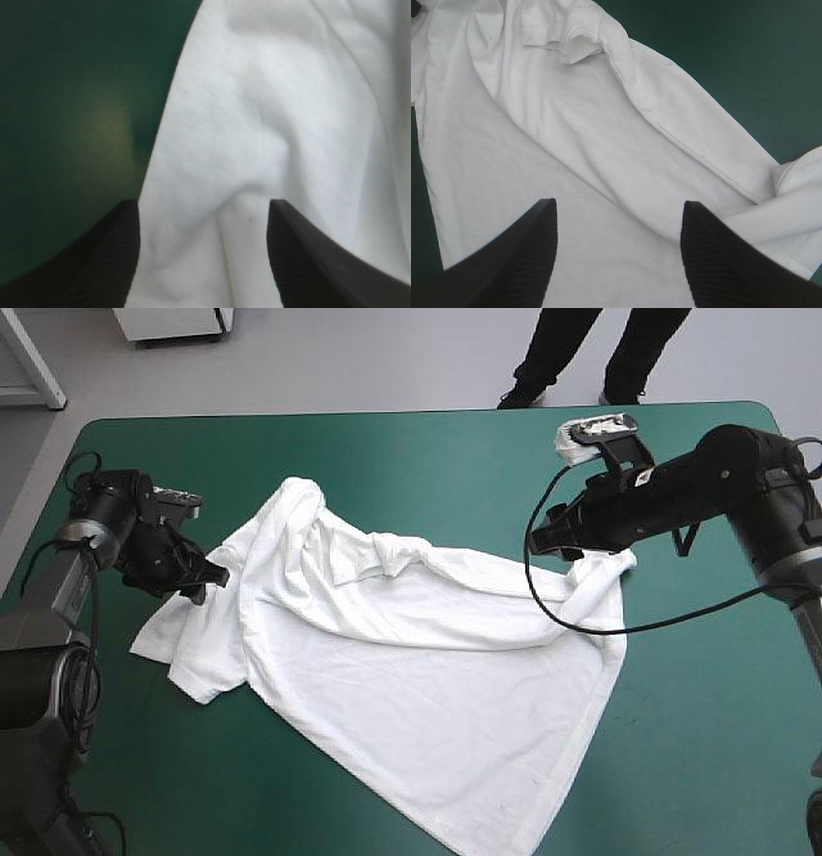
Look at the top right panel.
* **distance from camera to pixel x=578, y=217:** 34 cm.
* **the T-shirt seen at x=572, y=161 camera depth:** 35 cm.
* **viewer distance to pixel x=740, y=96:** 32 cm.
* **depth to pixel x=667, y=175:** 32 cm.
* **pixel x=649, y=87/pixel x=782, y=213 farther from lens:** Pixel x=649, y=87.
* **pixel x=635, y=120 camera distance:** 35 cm.
